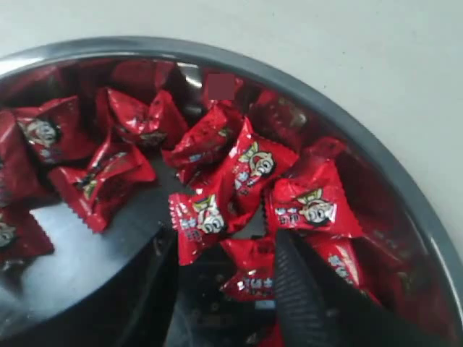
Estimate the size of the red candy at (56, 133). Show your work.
Physical size ≈ 2.4 cm
Endpoints: (44, 103), (67, 161)
Size in the image = sqrt((67 - 44)^2 + (161 - 103)^2) = 62 px
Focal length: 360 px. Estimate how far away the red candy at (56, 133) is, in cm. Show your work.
Distance = focal length * physical size / size in the image = 360 * 2.4 / 62 = 13.9 cm
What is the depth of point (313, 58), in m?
0.179
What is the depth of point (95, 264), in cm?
14.5
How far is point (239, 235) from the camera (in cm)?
15.2
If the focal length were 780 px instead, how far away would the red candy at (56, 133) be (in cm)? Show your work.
Distance = focal length * physical size / size in the image = 780 * 2.4 / 62 = 30.2 cm
